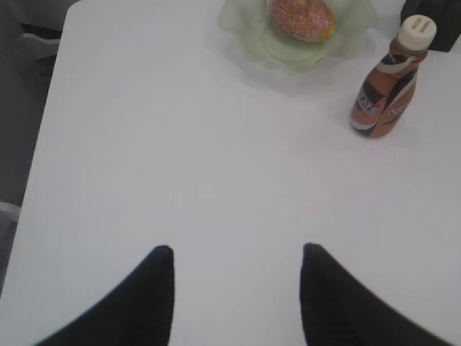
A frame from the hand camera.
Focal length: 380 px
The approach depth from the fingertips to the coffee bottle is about 323 millimeters.
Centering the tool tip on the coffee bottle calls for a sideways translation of 167 millimeters right.
